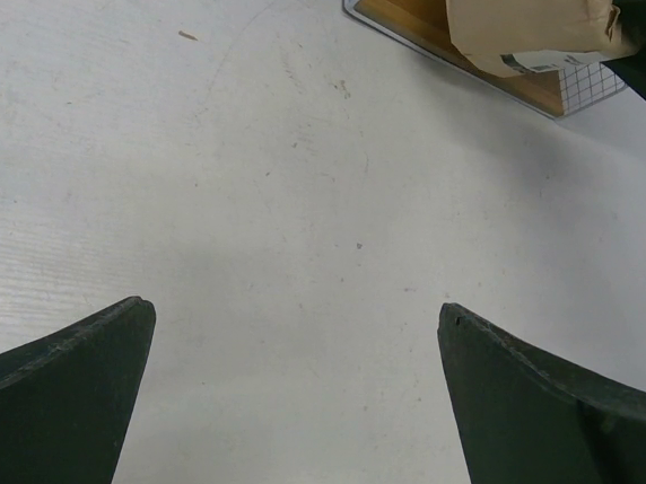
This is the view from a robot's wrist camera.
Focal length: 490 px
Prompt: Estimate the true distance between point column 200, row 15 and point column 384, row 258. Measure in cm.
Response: approx. 21.4 cm

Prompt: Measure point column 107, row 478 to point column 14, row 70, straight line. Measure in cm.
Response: approx. 23.4 cm

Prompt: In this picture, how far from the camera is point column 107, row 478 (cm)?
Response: approx. 11.6 cm

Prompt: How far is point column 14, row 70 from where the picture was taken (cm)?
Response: approx. 25.7 cm

